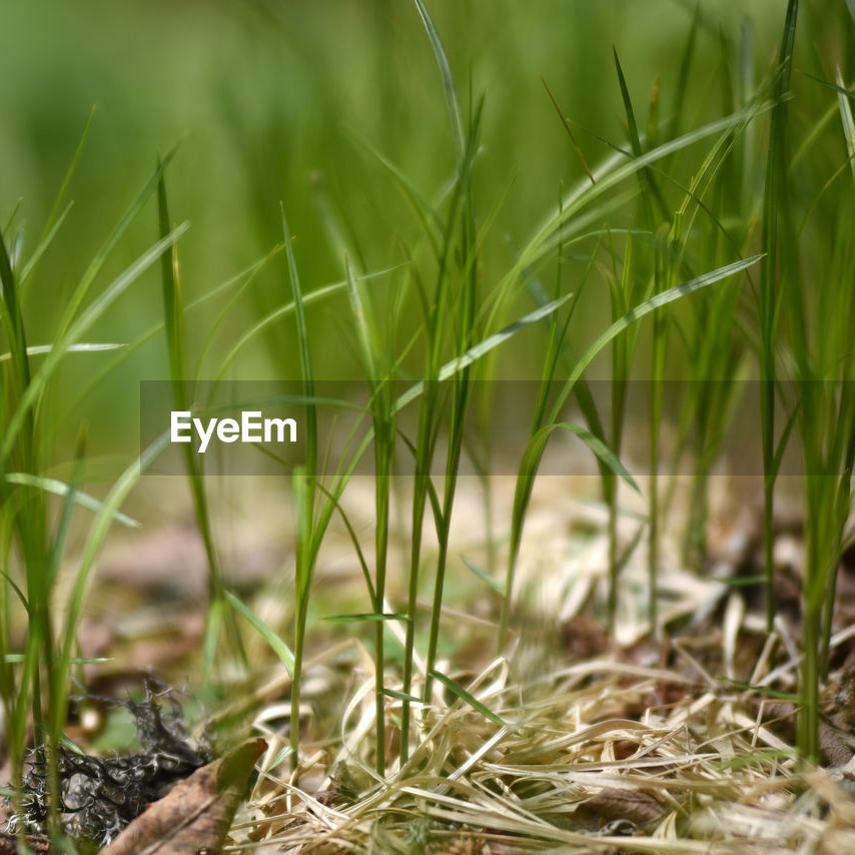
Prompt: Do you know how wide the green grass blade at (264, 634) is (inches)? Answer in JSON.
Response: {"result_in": 0.1}

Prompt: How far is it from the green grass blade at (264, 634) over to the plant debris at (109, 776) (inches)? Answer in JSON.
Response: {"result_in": 1.6}

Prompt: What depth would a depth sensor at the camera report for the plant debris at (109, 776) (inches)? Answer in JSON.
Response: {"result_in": 8.5}

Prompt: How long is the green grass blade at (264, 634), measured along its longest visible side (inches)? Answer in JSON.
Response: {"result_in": 0.9}

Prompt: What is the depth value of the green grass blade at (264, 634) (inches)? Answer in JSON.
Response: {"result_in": 8.6}

